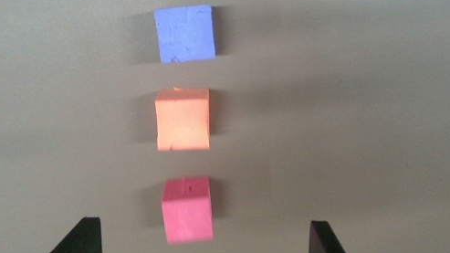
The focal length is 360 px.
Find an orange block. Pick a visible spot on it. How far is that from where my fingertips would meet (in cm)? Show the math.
Where the fingertips would meet: at (206, 240), depth ≈ 16.4 cm
Orange block: at (182, 108), depth ≈ 41.7 cm
Ahead = object depth − fingertip depth = 41.7 − 16.4 = 25.3 cm
Right of the fingertips ≈ -4.4 cm
Down from the fingertips ≈ -6.1 cm
Total distance = √(ahead² + right² + down²) = √(25.3² + (-4.4)² + (-6.1)²) = 26.4 cm
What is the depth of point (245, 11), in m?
0.444
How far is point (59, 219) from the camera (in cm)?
49.9
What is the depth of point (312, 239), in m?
0.148
